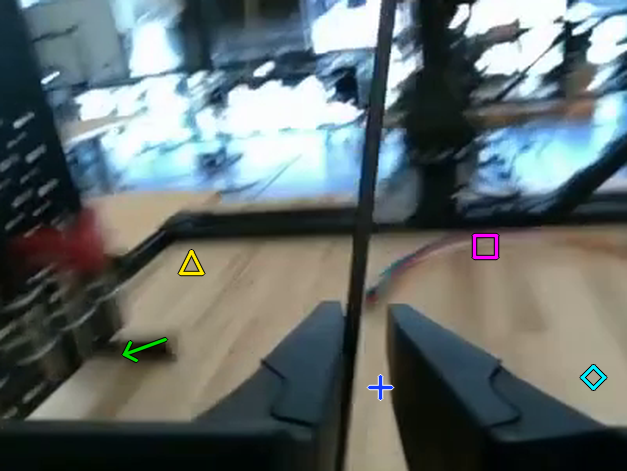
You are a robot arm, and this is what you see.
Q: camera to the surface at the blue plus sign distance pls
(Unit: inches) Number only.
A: 14.1
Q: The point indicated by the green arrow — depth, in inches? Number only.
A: 17.4
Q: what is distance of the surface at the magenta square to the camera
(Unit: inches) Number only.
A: 21.5
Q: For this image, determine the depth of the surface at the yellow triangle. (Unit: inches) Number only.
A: 24.1
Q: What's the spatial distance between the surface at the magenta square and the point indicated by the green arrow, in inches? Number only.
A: 14.9
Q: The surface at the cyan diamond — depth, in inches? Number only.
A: 13.3
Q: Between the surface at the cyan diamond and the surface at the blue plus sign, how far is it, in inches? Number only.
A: 5.7
